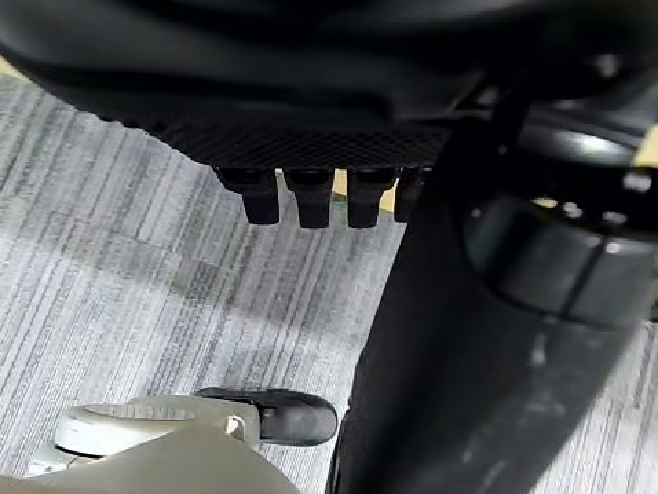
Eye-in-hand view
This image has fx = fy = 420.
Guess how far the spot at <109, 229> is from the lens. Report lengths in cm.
59.1 cm
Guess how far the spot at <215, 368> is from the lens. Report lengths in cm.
56.3 cm
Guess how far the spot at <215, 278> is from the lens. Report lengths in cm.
58.6 cm
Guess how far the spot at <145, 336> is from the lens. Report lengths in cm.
56.6 cm
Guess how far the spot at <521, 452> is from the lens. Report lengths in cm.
5.4 cm
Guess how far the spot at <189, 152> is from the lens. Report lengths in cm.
8.5 cm
